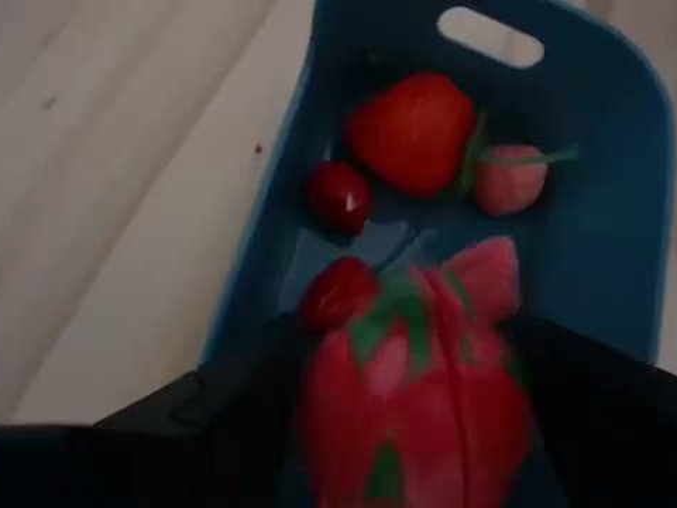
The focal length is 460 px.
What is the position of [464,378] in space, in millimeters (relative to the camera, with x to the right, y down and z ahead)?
(24, 23, 84)

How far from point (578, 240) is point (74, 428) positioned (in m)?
0.138

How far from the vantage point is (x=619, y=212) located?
124 mm

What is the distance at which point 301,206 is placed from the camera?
0.505 feet

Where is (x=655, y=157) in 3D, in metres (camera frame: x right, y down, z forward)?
(0.087, -0.026, 0.119)

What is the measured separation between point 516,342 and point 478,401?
2.1 cm

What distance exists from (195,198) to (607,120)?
0.132m

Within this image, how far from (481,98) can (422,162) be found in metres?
0.036

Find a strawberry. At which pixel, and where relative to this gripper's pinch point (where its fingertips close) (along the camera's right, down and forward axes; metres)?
(409, 133), offset (0.005, -0.057, 0.029)

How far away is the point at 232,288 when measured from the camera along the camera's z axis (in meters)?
0.111

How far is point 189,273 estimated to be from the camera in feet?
0.491

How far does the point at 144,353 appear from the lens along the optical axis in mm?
142

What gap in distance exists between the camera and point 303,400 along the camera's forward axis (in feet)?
0.305

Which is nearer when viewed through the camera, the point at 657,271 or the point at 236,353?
the point at 236,353

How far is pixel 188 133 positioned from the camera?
159 millimetres

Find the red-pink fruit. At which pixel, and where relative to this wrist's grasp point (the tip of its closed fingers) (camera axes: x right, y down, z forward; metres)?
[408,374], offset (-0.004, 0.003, -0.023)

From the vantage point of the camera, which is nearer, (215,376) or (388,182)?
(215,376)

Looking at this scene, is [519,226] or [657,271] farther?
[519,226]

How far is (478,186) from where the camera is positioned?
0.156 meters
